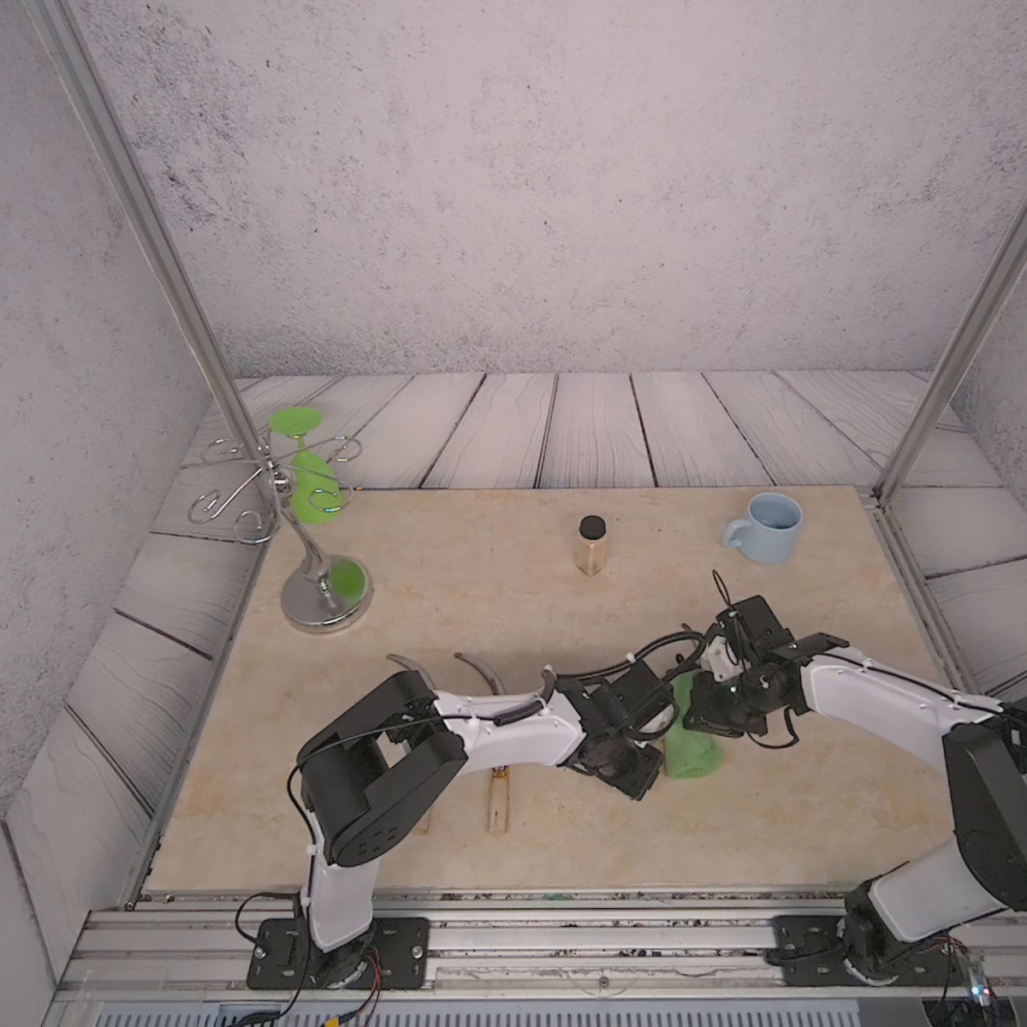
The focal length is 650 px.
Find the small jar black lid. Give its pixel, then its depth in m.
(590, 537), 1.054 m
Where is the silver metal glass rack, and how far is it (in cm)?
(327, 595), 107.6 cm
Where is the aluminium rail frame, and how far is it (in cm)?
(657, 958), 75.8 cm
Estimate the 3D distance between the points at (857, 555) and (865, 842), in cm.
50.3
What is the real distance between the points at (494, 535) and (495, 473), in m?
0.136
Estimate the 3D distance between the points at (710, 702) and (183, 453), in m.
0.847
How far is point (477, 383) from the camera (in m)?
1.095
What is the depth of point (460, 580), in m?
1.116
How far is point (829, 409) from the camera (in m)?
1.139
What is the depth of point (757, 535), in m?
1.090
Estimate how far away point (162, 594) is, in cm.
91.3
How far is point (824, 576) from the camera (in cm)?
112.0
